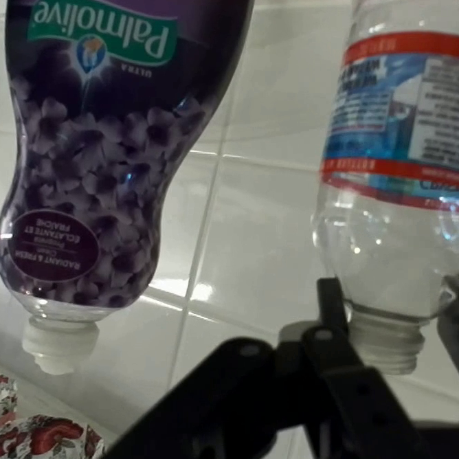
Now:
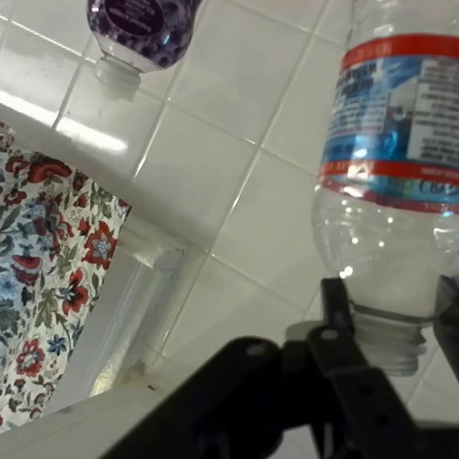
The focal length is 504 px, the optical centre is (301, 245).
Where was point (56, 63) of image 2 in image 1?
hidden
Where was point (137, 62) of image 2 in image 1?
[78, 315]
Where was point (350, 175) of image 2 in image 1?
moved
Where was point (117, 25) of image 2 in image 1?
[29, 274]
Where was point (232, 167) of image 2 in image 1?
hidden
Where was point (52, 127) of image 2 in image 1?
hidden
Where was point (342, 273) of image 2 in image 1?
moved
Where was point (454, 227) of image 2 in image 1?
moved
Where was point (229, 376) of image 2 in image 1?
on the gripper
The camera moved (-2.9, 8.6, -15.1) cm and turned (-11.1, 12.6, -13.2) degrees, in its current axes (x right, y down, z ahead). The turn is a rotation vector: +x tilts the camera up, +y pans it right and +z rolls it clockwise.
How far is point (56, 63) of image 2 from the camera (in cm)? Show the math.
In image 1: hidden, so can't triangulate
Depth ≈ 53.4 cm
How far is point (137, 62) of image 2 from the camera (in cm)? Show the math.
In image 1: (78, 315)
Lens distortion: small
Corrected for the turn = (78, 315) rotated by (11.1, -12.6, 13.2) degrees = (-72, 146)
Disparity in x = -72 - 137 = -209 px
Pixels from centre = -72 - 301 = -373 px
Depth = (focal length * move right - pixels from centre * move ahead) / disparity = (504 * (-2.9) - (-373) * (-15.1)) / (-209) = (-1461.6 - 5632.3) / (-209) = -7093.9 / (-209) = 33.9 cm
